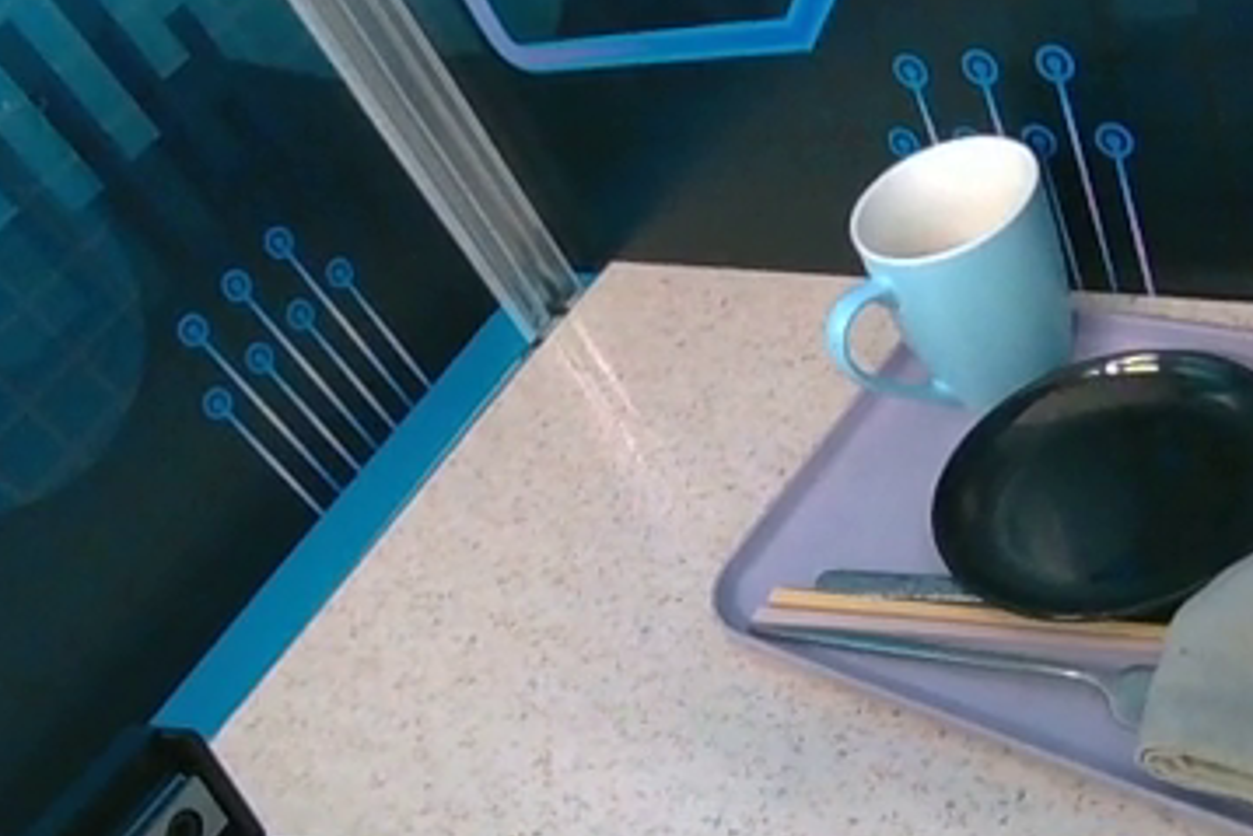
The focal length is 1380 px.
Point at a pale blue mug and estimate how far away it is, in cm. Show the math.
Position in the image: (950, 232)
Endpoints: (938, 400), (984, 138)
Size in the image = sqrt((984 - 938)^2 + (400 - 138)^2) = 266 px
Real size ≈ 11.6 cm
Depth = focal length * real size / size in the image = 1380 * 11.6 / 266 = 60.2 cm
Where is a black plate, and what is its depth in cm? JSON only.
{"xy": [1128, 477], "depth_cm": 56.1}
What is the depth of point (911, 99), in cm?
64.3
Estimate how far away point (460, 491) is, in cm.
78.4
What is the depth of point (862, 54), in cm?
63.6
